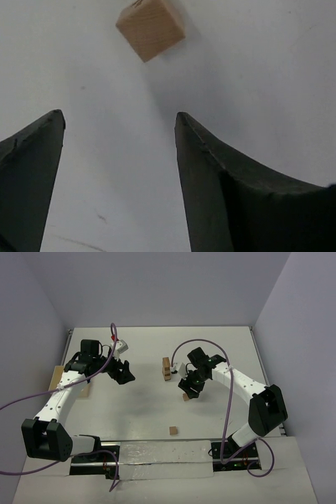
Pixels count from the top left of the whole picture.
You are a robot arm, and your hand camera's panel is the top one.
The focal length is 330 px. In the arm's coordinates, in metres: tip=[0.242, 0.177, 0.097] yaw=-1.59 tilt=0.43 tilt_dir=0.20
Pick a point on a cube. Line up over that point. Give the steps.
Cube: at (150, 22)
Where the gripper would land: (136, 49)
Error right in the picture ≈ 0.010 m
Error up in the picture ≈ 0.028 m
Picture right, in the arm's axes = (cos(yaw), sin(yaw)) = (cos(-1.59), sin(-1.59)) = (-0.019, -1.000)
Picture up, in the arm's axes = (-sin(yaw), cos(yaw)) = (1.000, -0.019)
Move = error right × picture right + error up × picture up = 0.010 × (-0.019, -1.000) + 0.028 × (1.000, -0.019) = (0.028, -0.011) m
Goal = tip + move = (0.242, 0.177) + (0.028, -0.011) = (0.270, 0.166) m
Length of the move = √(0.028² + (-0.011)²) = 0.030 m
Lined up already (within 0.02 m)? 0.030 ≥ 0.02, so no
